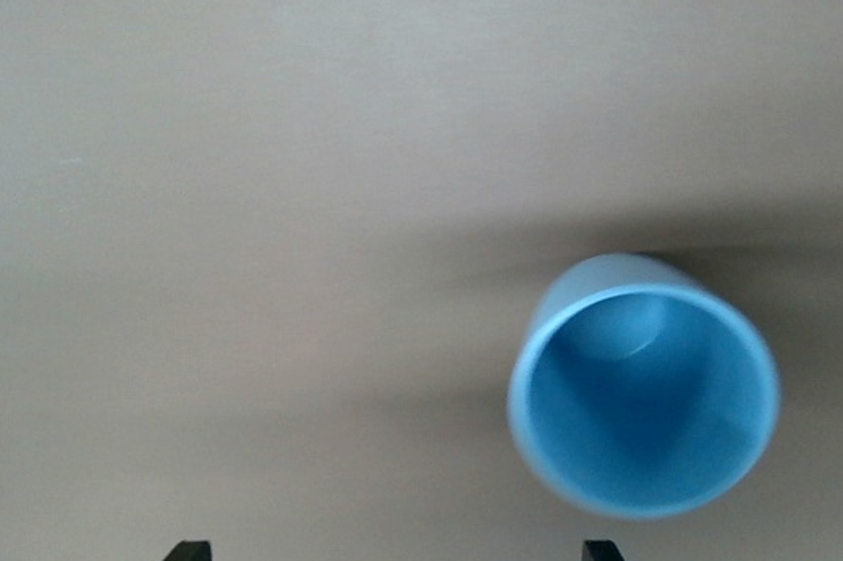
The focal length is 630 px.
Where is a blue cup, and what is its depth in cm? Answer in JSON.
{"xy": [644, 387], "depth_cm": 26.7}
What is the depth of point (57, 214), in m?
0.316
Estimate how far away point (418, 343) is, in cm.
30.8
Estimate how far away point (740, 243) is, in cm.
27.2
